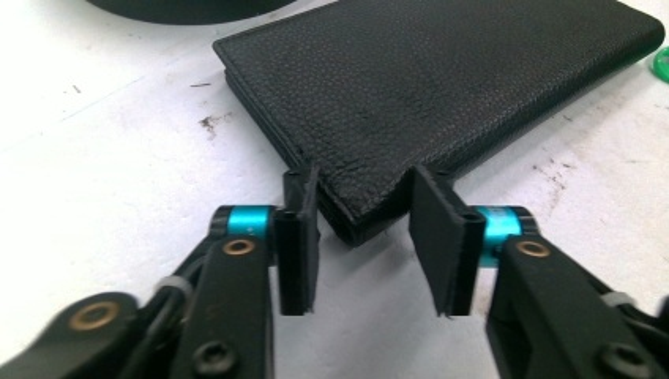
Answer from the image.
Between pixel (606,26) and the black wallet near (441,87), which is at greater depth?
Pixel (606,26)

